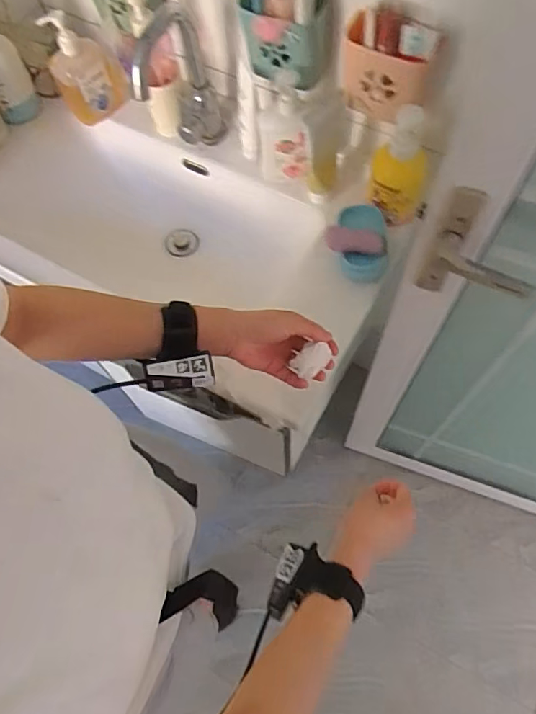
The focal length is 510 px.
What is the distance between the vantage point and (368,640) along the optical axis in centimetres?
123.6

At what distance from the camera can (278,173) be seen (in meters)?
0.848

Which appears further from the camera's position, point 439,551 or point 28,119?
point 439,551

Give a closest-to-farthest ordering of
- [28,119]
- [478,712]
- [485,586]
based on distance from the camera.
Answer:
[28,119], [478,712], [485,586]

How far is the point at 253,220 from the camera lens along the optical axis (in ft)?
3.256

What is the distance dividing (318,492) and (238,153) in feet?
2.935

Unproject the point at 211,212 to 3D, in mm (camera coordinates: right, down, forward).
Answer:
(-112, -286, 1020)

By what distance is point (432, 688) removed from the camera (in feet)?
3.862

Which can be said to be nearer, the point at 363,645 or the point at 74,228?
the point at 74,228

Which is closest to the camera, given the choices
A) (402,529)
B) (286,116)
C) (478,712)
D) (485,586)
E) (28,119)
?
(402,529)

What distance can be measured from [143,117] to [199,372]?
26.51 inches

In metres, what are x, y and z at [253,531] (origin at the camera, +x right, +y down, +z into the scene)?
(-0.040, 0.471, 1.368)

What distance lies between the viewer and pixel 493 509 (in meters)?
1.346

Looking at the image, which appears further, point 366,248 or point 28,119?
point 28,119

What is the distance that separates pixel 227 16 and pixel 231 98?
0.155 m

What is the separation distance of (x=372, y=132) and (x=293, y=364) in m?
0.478

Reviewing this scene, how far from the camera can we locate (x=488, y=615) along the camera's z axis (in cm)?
125.4

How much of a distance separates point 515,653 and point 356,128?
1242mm

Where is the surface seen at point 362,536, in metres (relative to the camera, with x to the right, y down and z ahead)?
(0.095, 0.180, 0.505)

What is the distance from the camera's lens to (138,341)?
0.525m

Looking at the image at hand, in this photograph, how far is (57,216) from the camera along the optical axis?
1021 millimetres

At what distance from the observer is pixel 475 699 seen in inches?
46.10

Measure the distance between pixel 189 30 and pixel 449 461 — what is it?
1.056 meters
